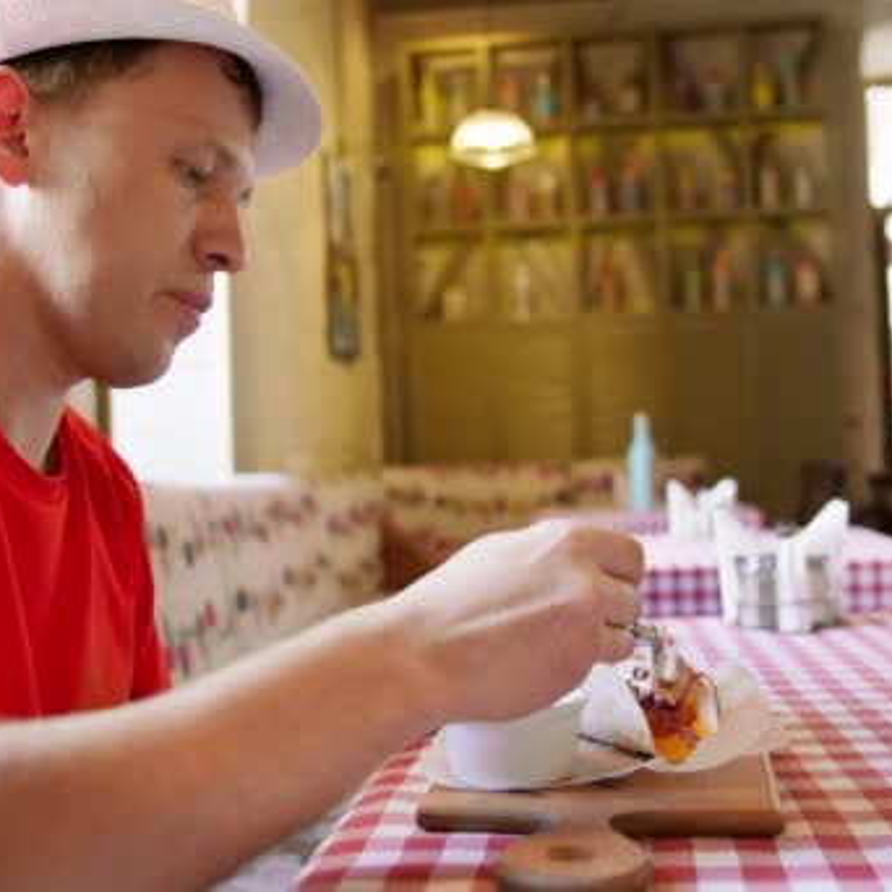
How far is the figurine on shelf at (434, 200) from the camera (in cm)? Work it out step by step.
Endpoints: (436, 172), (436, 227)
Actual size ≈ 31.4 cm
Apparent size = 227 - 172 = 55 px
Focal length ≈ 1170 px
Distance = focal length * actual size / apparent size = 1170 * 31.4 / 55 = 668.0 cm
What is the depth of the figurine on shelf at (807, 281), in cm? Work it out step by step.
Endpoints: (805, 250), (811, 305)
Actual size ≈ 30.6 cm
Apparent size = sqrt((811 - 805)^2 + (305 - 250)^2) = 55 px
Distance = focal length * actual size / apparent size = 1170 * 30.6 / 55 = 650.9 cm
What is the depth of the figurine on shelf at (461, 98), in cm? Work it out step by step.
Endpoints: (456, 70), (453, 128)
Actual size ≈ 33.4 cm
Apparent size = sqrt((456 - 453)^2 + (128 - 70)^2) = 58 px
Distance = focal length * actual size / apparent size = 1170 * 33.4 / 58 = 673.8 cm
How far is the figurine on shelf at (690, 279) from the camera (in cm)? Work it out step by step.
Endpoints: (691, 248), (693, 311)
Actual size ≈ 35.1 cm
Apparent size = sqrt((693 - 691)^2 + (311 - 248)^2) = 63 px
Distance = focal length * actual size / apparent size = 1170 * 35.1 / 63 = 651.9 cm
